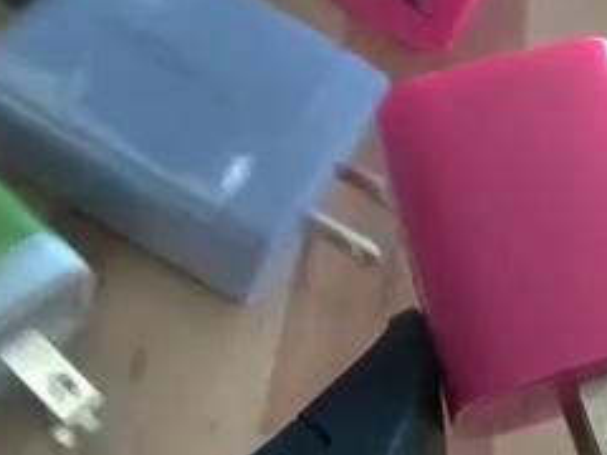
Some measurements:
Report the depth difference of point 312,352 with respect to point 582,256. (in mm)
Around 78 millimetres, I think.
Estimate the distance from the camera to the lilac charger @ 165,102. (in mm)
Roughly 147 millimetres.
Camera distance of point 542,271? (in mm)
83 millimetres.
